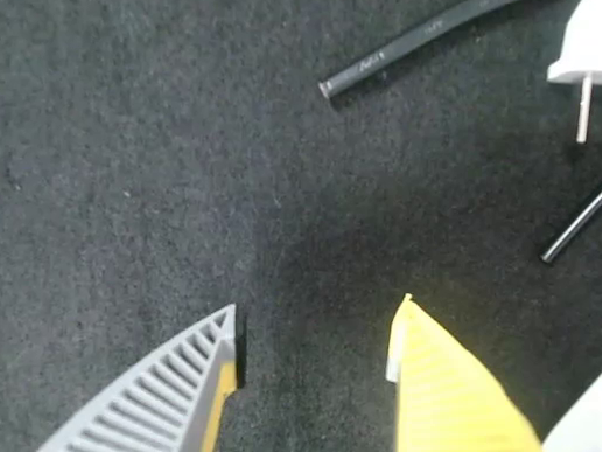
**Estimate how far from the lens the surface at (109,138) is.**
13.6 centimetres

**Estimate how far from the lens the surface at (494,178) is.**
13.7 centimetres

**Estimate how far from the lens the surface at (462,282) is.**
13.9 centimetres

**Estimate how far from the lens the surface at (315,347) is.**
14.1 centimetres

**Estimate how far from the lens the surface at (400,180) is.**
13.7 centimetres

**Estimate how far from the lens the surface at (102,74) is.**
13.4 centimetres

